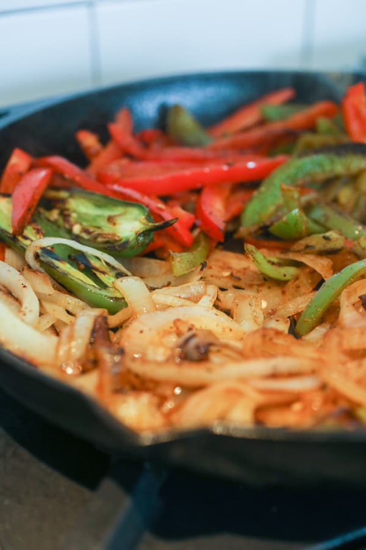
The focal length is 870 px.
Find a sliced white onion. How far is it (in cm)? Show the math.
Pixel: (71, 244)
Edge pixels: (26, 248), (129, 271)
Apparent size = √((129 - 26)² + (271 - 248)²) = 106 px
Real size ≈ 4.2 cm
Distance from the camera = focal length × real size / apparent size = 870 × 4.2 / 106 = 34.5 cm
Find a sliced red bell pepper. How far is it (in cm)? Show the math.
Pixel: (191, 175)
Edge pixels: (102, 180), (287, 158)
Apparent size = √((287 - 102)² + (180 - 158)²) = 186 px
Real size ≈ 8.6 cm
Distance from the camera = focal length × real size / apparent size = 870 × 8.6 / 186 = 40.2 cm
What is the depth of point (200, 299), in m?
0.338
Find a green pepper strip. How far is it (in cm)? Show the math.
Pixel: (270, 265)
Edge pixels: (244, 246), (292, 277)
Apparent size = √((292 - 244)² + (277 - 246)²) = 57 px
Real size ≈ 2.3 cm
Distance from the camera = focal length × real size / apparent size = 870 × 2.3 / 57 = 35.1 cm
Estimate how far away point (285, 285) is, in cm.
35.5
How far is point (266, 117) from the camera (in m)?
0.479
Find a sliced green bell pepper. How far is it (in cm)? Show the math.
Pixel: (190, 256)
Edge pixels: (172, 272), (209, 239)
Apparent size = √((209 - 172)² + (272 - 239)²) = 50 px
Real size ≈ 2.1 cm
Distance from the camera = focal length × real size / apparent size = 870 × 2.1 / 50 = 36.5 cm
